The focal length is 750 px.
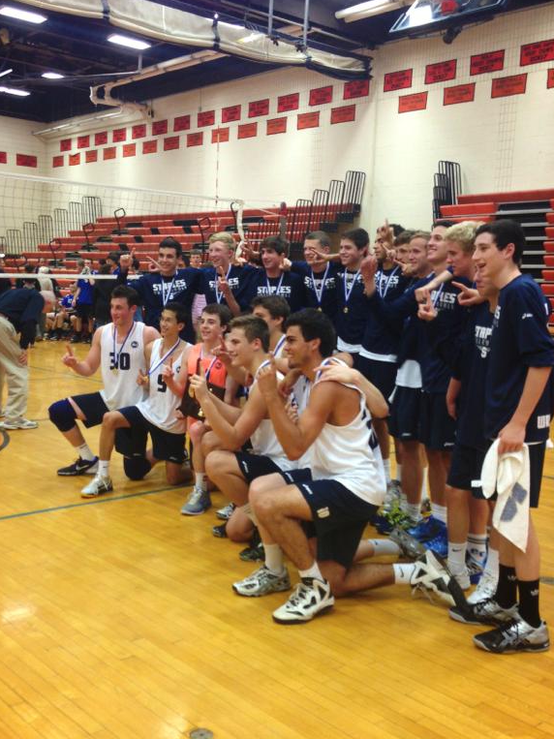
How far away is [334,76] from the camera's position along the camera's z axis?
14872 mm

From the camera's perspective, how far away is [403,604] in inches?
139

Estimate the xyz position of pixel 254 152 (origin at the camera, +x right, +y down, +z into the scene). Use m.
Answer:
(-0.56, -5.29, 18.19)

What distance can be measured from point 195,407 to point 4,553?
1551mm

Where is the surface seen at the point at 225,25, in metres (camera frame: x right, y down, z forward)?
(-0.85, -5.64, 12.20)

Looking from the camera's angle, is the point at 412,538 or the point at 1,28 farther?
the point at 1,28

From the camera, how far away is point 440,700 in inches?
106

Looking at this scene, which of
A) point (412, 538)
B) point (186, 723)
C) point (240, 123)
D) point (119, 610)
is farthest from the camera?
point (240, 123)

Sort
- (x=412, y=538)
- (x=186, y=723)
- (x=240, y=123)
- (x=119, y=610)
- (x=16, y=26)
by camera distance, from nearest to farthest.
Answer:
(x=186, y=723)
(x=119, y=610)
(x=412, y=538)
(x=16, y=26)
(x=240, y=123)

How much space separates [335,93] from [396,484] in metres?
13.3

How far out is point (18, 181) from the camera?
24.8 metres

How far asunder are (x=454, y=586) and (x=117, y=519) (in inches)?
84.6

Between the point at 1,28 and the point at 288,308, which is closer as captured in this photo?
the point at 288,308

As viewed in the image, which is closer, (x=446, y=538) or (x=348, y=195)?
(x=446, y=538)

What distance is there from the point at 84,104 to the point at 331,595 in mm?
22390

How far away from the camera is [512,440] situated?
294cm

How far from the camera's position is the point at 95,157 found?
23283 millimetres

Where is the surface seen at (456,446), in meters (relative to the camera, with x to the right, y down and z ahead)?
(0.84, 0.36, 3.53)

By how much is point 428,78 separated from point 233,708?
46.6ft

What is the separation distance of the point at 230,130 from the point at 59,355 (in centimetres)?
839

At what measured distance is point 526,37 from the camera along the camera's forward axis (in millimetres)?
13175

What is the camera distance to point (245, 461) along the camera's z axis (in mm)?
4115

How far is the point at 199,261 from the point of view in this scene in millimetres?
12099
